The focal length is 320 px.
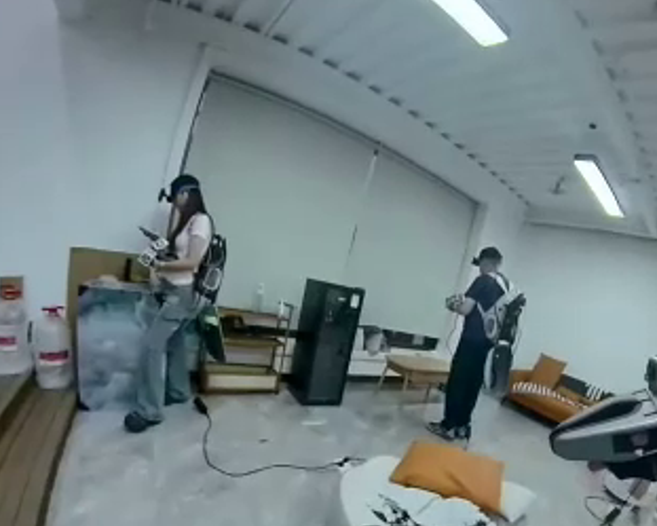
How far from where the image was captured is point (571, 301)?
3779 mm

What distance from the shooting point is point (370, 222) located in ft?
11.749

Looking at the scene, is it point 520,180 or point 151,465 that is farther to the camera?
point 520,180

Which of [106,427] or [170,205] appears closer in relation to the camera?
[106,427]

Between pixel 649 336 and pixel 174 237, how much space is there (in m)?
5.090

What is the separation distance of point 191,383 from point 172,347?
0.482 meters

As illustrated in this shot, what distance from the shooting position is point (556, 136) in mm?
2683

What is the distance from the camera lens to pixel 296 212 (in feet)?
10.464

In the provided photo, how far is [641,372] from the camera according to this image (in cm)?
270.0

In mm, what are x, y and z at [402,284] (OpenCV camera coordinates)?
(879, 231, 3821)

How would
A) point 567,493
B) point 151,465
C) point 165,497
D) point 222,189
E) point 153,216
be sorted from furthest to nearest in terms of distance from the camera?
point 222,189 > point 153,216 > point 567,493 > point 151,465 > point 165,497

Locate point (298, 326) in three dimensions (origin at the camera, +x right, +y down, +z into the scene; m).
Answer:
(-0.276, 0.559, 2.885)

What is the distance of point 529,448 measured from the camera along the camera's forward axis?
7.482 feet

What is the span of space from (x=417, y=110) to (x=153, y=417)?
140.66 inches

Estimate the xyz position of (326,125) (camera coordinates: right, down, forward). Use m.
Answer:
(-0.044, -1.367, 3.301)

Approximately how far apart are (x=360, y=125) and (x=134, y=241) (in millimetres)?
2269

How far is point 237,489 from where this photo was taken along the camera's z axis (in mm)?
1311

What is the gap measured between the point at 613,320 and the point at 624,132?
104.39 inches

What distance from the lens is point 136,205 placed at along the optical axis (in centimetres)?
243.5

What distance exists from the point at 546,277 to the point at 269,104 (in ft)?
13.824

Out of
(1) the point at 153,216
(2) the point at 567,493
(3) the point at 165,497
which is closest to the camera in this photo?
(3) the point at 165,497

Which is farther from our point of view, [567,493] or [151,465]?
[567,493]

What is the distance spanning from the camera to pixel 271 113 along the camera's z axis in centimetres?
305.0
